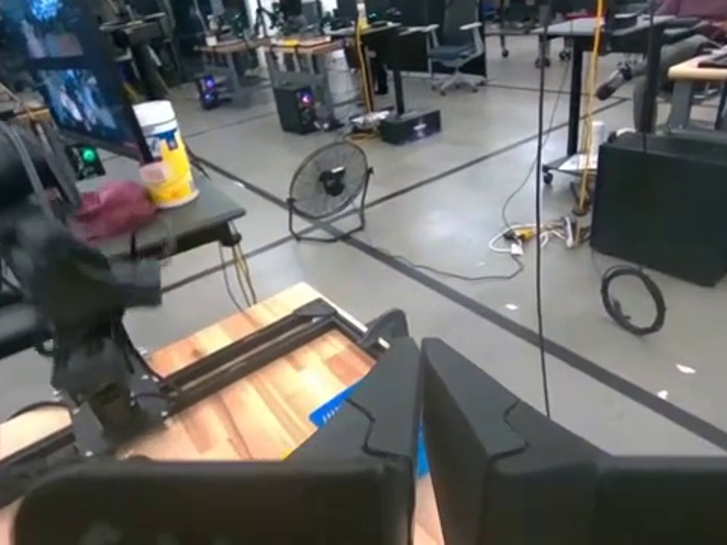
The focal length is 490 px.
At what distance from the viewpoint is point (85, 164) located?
13.300 ft

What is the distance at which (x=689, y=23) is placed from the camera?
107.45 inches

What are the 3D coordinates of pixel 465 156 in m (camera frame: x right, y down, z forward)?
(0.857, -0.969, 4.095)

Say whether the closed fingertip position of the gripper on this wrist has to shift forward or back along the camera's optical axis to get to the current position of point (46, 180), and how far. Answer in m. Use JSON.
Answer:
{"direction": "forward", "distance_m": 0.337}

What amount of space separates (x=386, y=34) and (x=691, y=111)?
116.59 inches

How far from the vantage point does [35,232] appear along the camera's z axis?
1.366 ft

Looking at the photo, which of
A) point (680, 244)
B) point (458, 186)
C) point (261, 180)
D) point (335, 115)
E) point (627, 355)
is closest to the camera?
point (627, 355)

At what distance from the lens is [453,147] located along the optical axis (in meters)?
4.38

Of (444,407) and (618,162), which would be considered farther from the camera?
(618,162)

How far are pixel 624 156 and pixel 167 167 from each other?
1996 millimetres

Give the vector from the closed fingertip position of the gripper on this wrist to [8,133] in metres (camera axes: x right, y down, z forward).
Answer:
(-0.320, -0.139, 0.318)

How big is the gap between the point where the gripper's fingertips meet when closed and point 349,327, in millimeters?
758

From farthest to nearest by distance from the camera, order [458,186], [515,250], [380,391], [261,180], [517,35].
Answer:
[517,35] → [261,180] → [458,186] → [515,250] → [380,391]

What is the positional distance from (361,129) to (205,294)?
3.02 meters

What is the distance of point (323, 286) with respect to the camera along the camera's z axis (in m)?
2.66

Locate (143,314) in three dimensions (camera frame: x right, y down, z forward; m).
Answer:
(-1.191, 0.226, 2.669)

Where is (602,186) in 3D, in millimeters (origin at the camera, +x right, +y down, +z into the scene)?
(1160, -415, 2353)

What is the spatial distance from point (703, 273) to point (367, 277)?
5.245 ft

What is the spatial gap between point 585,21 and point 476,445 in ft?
10.33

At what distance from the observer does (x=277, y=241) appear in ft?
10.63

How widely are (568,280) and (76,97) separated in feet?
6.94

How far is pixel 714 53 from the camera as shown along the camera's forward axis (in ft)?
7.61

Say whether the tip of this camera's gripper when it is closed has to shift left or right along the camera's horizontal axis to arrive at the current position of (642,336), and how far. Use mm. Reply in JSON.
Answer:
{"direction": "right", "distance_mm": 1121}

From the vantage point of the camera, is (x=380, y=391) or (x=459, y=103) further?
(x=459, y=103)

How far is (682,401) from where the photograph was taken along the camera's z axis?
1651 millimetres

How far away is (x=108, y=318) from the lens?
53.1 cm
